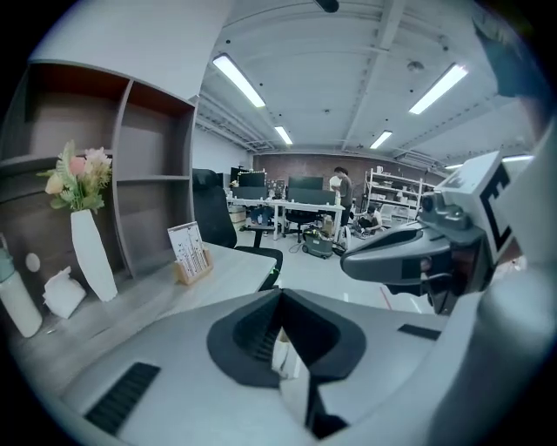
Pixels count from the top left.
Give me the range from the camera to the spot at pixel [177, 290].
(A) 253mm
(B) 138mm
(C) 41mm
(D) 76mm

A

Taking depth into account, what's the distance between the spot at pixel [177, 290] and the spot at pixel [316, 207]?
(A) 5566mm
(B) 1364mm
(C) 2180mm
(D) 3483mm

C

Any idea how far the spot at pixel [318, 243] is from the spot at pixel [203, 250]?
(A) 1850mm
(B) 7452mm
(C) 3713mm

A

Estimate, in the real 3D scene, the distance from the spot at pixel [156, 212] to the spot at pixel [204, 206].
(A) 537mm
(B) 1072mm

A

How much distance separates the camera from the spot at pixel [204, 206]?
(A) 2589mm
(B) 921mm
(C) 1544mm

B

More than 700mm between the camera and the spot at pixel [156, 212]?
(A) No
(B) Yes

A

The spot at pixel [203, 250] closer than the spot at pixel [316, 207]?
(A) No
(B) Yes

B

